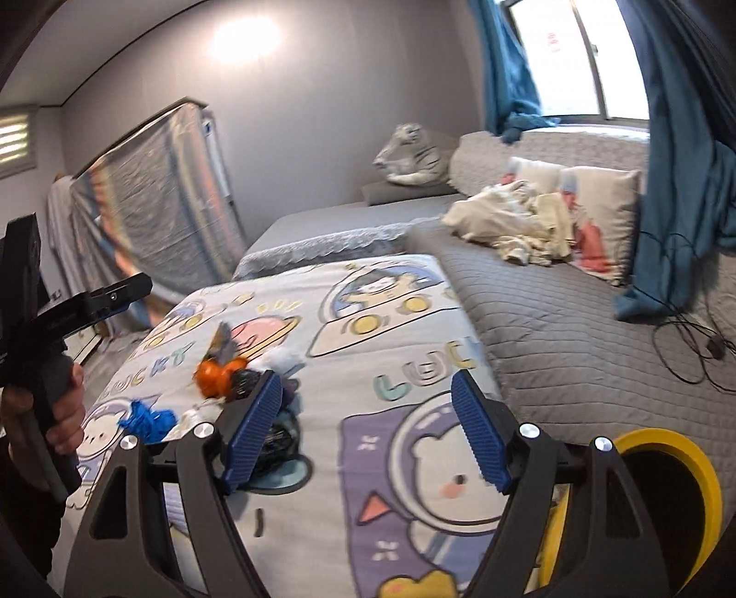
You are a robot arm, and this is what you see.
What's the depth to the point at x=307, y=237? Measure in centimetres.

152.6

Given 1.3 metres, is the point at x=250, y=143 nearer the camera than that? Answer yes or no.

No

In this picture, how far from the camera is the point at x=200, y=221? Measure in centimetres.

171.7

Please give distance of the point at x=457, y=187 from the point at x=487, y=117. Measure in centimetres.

63.7

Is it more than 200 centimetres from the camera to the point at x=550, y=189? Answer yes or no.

No

